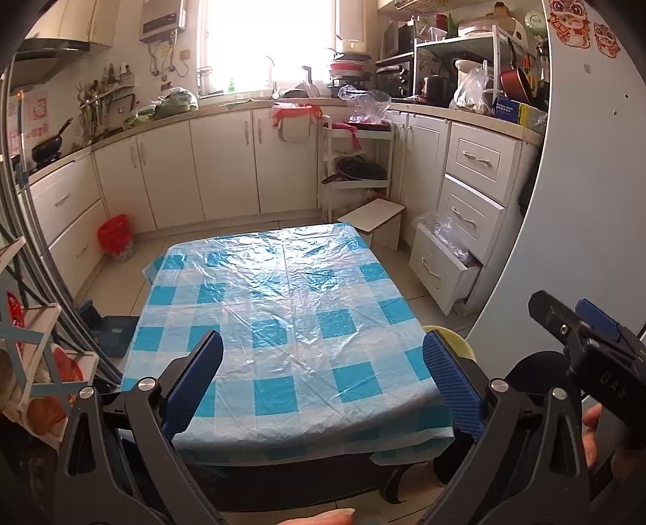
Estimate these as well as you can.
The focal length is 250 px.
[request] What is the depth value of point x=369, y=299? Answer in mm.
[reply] about 440 millimetres
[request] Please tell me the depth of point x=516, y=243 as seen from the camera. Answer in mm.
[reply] about 449 millimetres
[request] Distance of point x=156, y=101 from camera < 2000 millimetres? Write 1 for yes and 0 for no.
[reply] 1
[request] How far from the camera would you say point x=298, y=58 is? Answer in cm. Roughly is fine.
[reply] about 140 centimetres
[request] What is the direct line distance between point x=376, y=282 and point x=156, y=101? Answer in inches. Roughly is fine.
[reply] about 64 inches
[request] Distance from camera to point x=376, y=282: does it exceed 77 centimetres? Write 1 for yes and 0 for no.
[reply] 0
